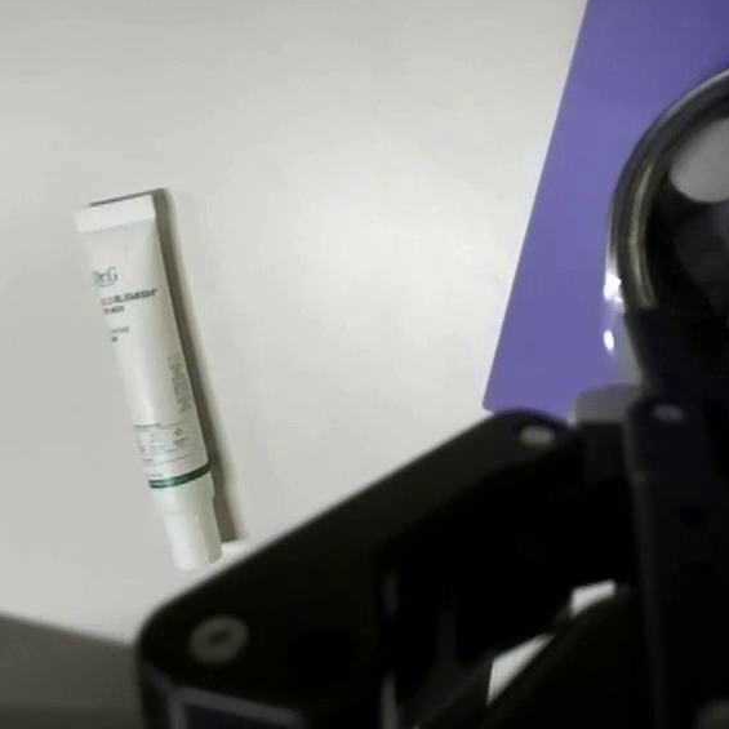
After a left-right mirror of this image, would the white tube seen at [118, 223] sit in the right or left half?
right

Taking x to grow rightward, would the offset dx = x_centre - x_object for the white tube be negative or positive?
positive

